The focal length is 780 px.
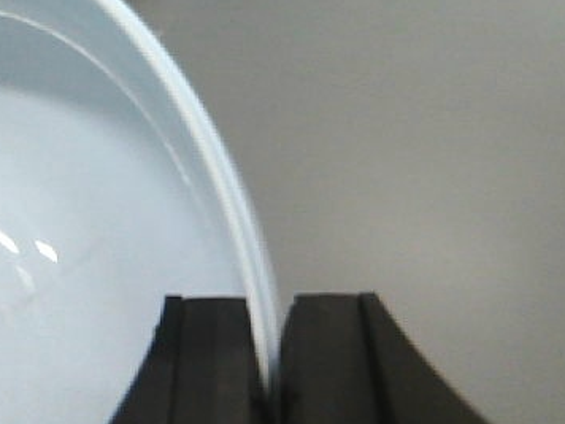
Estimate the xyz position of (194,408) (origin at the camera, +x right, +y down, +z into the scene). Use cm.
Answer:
(-1.0, 2.2, 9.2)

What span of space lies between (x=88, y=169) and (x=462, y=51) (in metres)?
1.749

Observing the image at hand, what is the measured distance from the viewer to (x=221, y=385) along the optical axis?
96 mm

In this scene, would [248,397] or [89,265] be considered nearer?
[248,397]

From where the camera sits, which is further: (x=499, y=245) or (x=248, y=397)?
(x=499, y=245)

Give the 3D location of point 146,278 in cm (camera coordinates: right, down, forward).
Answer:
(-2.6, 1.3, 15.4)

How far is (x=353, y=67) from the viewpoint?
1806 mm

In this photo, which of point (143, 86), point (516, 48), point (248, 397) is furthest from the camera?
point (516, 48)

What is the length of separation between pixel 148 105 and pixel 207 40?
1.786 meters

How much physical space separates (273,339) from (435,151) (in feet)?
5.117

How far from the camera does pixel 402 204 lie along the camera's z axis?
1.544m

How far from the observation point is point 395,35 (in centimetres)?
185.8

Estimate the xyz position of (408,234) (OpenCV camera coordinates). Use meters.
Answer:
(0.238, 0.041, 1.499)

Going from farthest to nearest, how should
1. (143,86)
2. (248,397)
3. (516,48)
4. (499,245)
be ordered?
(516,48)
(499,245)
(143,86)
(248,397)

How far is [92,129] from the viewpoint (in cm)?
15.7

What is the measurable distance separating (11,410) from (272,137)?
4.887 feet

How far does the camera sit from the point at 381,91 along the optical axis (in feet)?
5.728

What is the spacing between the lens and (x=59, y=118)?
162mm

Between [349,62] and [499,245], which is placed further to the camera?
[349,62]

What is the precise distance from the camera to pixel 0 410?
0.171m

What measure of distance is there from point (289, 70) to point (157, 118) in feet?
5.601

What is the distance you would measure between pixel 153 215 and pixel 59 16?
0.137 ft

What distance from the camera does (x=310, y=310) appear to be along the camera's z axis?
0.108 metres
